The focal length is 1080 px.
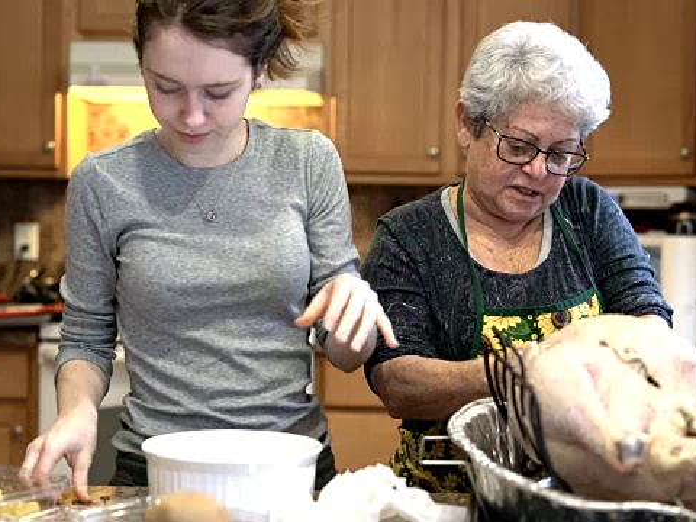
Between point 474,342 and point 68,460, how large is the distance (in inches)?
20.0

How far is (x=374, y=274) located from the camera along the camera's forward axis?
136 centimetres

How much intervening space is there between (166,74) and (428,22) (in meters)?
2.31

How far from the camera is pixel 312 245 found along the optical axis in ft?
4.14

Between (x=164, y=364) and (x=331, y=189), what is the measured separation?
0.28 meters

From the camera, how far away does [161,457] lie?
0.86 meters

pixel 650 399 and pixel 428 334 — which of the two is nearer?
pixel 650 399

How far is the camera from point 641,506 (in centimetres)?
68

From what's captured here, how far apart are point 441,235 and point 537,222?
14cm

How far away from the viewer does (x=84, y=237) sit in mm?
1235

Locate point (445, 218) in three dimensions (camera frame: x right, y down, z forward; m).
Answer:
(0.13, -0.06, 1.39)

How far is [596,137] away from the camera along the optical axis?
3286 millimetres

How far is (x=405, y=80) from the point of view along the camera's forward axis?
10.9 ft

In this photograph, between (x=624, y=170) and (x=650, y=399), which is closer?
(x=650, y=399)

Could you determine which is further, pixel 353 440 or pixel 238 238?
pixel 353 440

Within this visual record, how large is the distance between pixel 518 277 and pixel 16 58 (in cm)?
248

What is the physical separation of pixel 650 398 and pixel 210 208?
0.61 meters

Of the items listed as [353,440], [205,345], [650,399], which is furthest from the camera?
[353,440]

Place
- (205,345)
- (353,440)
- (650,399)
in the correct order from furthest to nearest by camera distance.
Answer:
(353,440) > (205,345) > (650,399)

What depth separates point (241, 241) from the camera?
48.1 inches

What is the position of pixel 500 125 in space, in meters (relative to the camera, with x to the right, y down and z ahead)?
(0.19, -0.17, 1.33)

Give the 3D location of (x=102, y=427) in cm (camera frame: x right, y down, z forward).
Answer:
(-62, 42, 275)

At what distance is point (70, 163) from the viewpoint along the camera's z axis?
3409 mm
